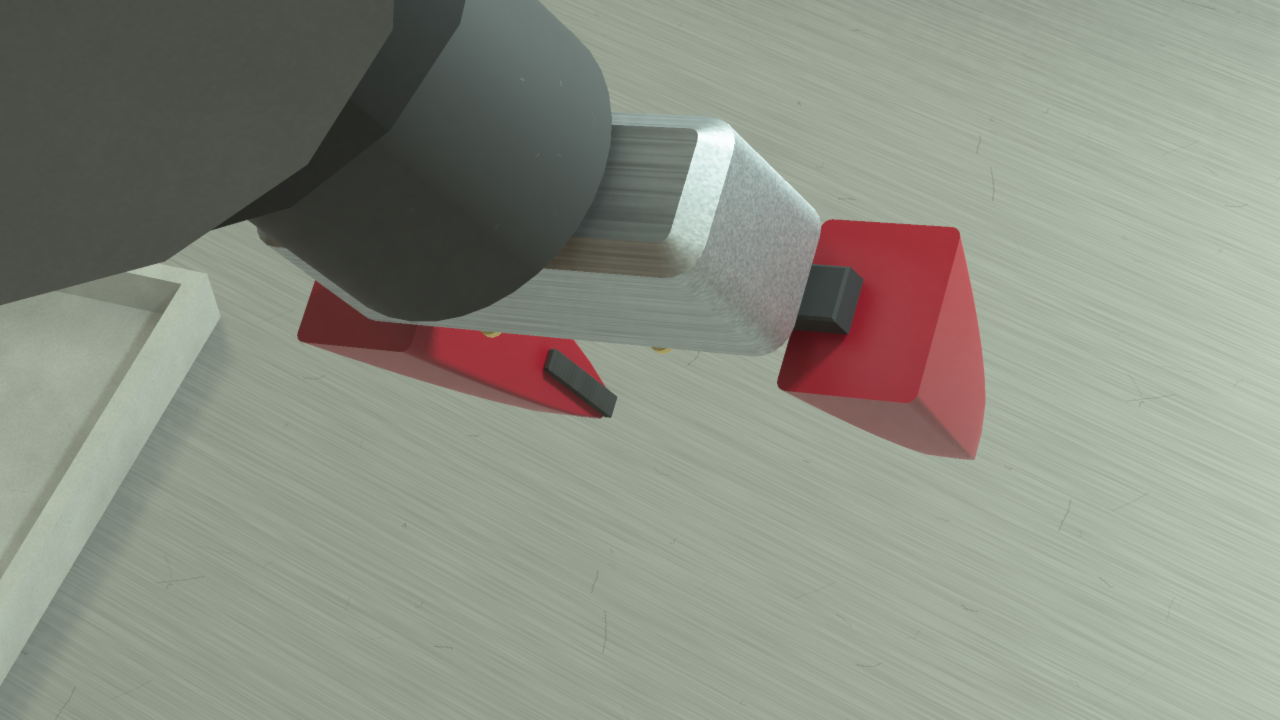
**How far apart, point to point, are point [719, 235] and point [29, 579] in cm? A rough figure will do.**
Straight line: 51 centimetres.

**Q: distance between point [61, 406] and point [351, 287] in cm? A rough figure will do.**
Around 54 centimetres, point to point.

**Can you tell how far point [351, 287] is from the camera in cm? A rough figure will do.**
Point [351, 287] sits about 46 centimetres away.

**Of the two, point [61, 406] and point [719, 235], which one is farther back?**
That would be point [61, 406].

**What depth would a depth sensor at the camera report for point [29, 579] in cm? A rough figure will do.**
Approximately 92 centimetres.

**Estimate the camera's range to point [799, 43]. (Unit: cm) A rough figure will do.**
The camera is 106 centimetres from point [799, 43].

